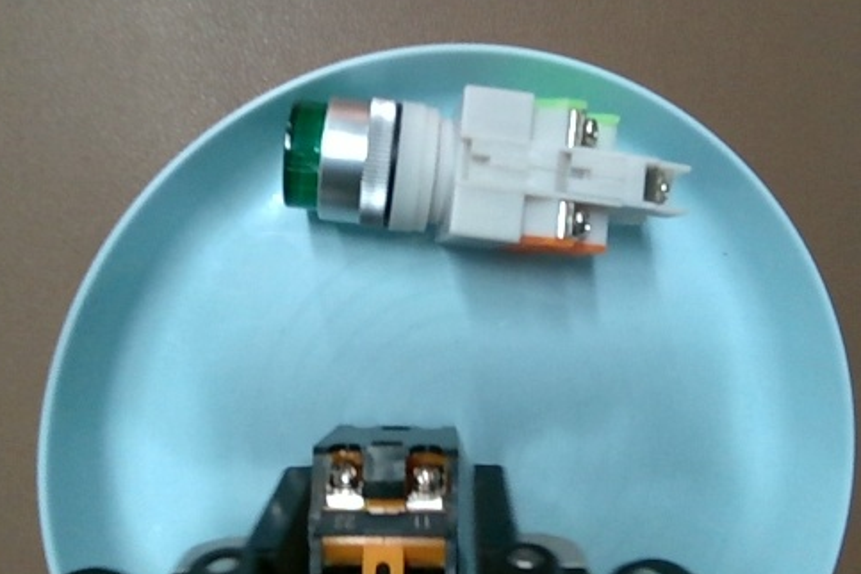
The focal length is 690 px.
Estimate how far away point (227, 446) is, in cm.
16.5
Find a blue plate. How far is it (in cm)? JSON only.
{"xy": [653, 384], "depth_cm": 17.6}
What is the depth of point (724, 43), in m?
0.181
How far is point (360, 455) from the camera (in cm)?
14.1
